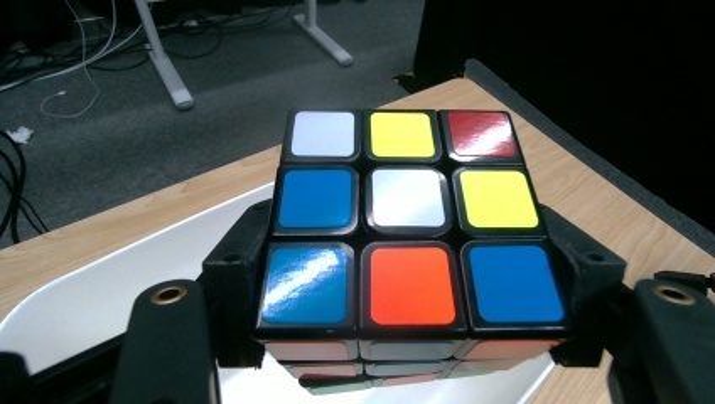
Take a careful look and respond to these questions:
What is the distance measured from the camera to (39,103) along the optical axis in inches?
54.96

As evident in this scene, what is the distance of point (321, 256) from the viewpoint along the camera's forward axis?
0.249 feet

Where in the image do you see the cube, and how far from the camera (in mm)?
(408,228), 79 mm

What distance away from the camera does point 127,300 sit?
223mm

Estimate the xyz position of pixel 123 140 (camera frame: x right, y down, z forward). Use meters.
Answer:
(-0.849, -0.225, 1.320)

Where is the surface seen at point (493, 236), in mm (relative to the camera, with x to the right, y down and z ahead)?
(29, 7, 78)

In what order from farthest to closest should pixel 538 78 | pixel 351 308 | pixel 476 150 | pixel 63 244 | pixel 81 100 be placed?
pixel 81 100 > pixel 538 78 > pixel 63 244 > pixel 476 150 > pixel 351 308

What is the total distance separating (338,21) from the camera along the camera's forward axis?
202.2 centimetres

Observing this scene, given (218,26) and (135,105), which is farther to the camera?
(218,26)

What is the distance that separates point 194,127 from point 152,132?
0.149m

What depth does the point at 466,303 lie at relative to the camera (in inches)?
2.76

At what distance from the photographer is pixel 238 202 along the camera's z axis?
232 mm

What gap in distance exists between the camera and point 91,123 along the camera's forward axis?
1.360 meters

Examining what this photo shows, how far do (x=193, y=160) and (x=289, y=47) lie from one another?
0.835 m

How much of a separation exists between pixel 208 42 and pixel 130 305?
6.055ft

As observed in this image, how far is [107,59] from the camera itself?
5.266 ft

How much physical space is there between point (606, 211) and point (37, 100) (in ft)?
6.121

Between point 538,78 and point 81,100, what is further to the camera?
point 81,100
